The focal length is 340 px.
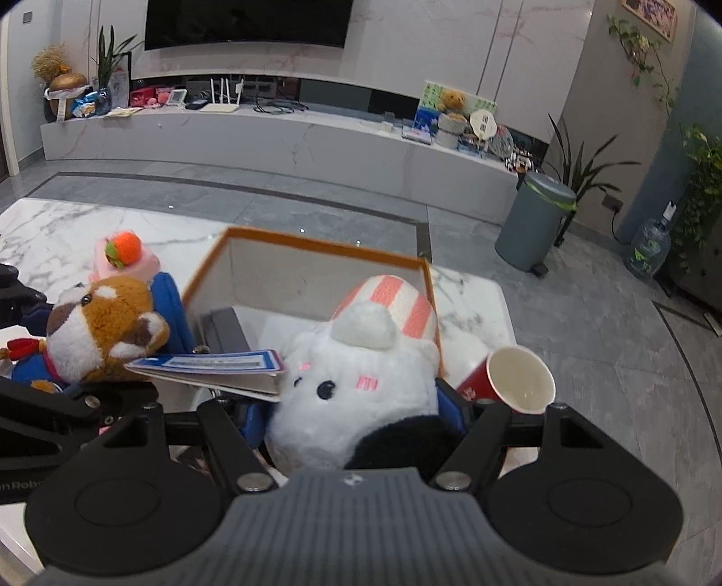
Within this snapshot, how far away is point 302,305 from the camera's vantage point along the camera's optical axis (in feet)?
1.28

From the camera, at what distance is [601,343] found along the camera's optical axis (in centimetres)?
110.3

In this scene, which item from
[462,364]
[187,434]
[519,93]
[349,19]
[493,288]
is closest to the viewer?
[187,434]

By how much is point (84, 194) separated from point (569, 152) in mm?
2553

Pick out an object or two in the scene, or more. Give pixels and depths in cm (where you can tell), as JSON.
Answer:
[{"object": "white bunny plush", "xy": [352, 388], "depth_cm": 10.7}, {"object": "white marble table", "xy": [54, 235]}, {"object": "red paper cup", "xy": [515, 379], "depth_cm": 30.5}]

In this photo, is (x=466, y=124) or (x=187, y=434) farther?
(x=466, y=124)

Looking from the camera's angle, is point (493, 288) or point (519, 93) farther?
point (519, 93)

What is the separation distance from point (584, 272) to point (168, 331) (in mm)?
1881

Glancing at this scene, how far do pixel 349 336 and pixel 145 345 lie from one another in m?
0.09

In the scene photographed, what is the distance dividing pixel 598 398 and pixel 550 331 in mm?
316

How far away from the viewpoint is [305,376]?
114 mm

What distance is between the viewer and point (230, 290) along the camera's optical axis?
37.0 cm

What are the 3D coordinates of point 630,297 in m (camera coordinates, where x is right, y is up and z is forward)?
(1.539, 0.043, 1.429)

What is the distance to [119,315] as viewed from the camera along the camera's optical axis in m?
0.12

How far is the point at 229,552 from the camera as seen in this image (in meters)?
0.04

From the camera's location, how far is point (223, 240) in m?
0.32

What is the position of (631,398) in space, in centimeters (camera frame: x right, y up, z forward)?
(103.1, -34.9, 91.4)

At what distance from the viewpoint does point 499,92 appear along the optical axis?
1.35 metres
